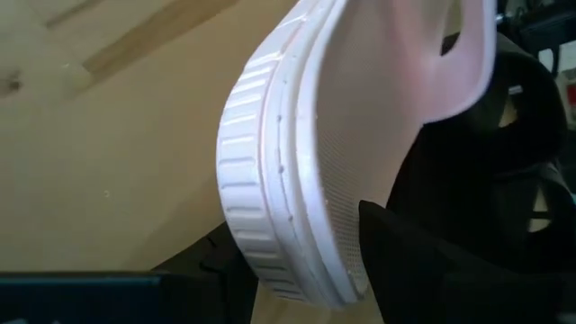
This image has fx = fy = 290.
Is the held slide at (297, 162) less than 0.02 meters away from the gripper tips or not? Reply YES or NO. NO
